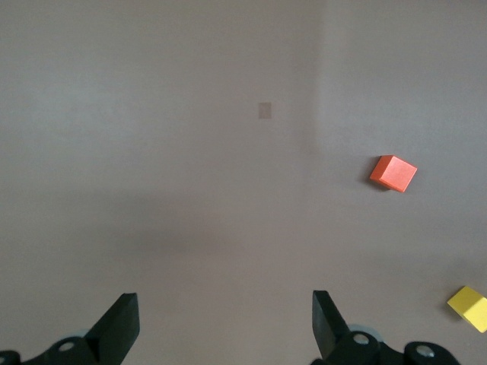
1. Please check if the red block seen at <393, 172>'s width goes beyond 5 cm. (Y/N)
Y.
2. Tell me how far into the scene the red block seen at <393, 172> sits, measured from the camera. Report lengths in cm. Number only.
50.7
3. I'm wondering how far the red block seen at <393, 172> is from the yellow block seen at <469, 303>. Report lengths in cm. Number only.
28.7
